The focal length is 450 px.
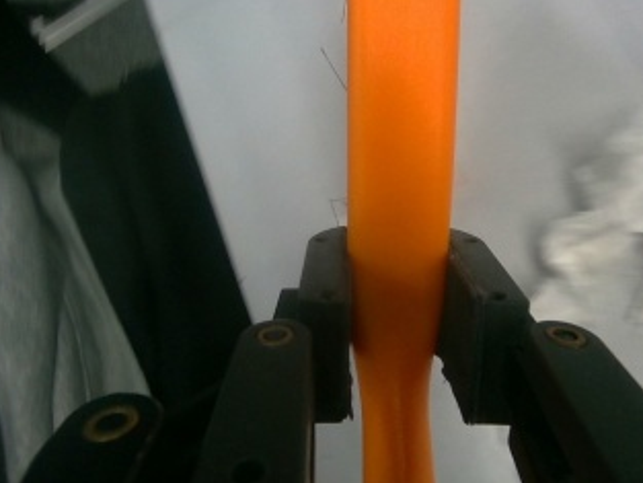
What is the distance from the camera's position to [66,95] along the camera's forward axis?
40.5cm

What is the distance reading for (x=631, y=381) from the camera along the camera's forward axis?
58 millimetres

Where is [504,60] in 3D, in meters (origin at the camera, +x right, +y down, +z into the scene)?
(0.080, -0.079, 0.189)

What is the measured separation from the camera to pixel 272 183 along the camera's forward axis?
0.22 metres

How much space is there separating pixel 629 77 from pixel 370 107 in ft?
0.49

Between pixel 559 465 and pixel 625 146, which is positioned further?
pixel 625 146

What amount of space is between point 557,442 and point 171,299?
0.26 meters

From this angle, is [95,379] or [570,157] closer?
[570,157]

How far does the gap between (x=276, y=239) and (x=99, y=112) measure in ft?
0.68

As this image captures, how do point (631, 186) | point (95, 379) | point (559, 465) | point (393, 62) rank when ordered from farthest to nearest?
1. point (95, 379)
2. point (631, 186)
3. point (393, 62)
4. point (559, 465)

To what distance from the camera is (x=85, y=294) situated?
12.24 inches

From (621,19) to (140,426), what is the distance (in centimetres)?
22.1

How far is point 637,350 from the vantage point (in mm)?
159

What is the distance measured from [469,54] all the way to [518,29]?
0.075ft

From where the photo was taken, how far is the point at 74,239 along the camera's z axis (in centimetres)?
32.0

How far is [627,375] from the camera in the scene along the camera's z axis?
0.195 ft

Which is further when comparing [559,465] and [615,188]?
[615,188]

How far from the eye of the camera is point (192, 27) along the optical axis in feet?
0.80

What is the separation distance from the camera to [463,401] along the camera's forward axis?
8.1 centimetres

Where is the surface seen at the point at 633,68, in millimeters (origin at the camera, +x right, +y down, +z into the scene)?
(127, -70, 171)

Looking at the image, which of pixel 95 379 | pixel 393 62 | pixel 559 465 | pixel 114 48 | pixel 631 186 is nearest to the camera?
pixel 559 465

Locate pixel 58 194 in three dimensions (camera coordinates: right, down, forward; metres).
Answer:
(-0.188, -0.034, 0.332)

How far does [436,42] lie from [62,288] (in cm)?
30.4
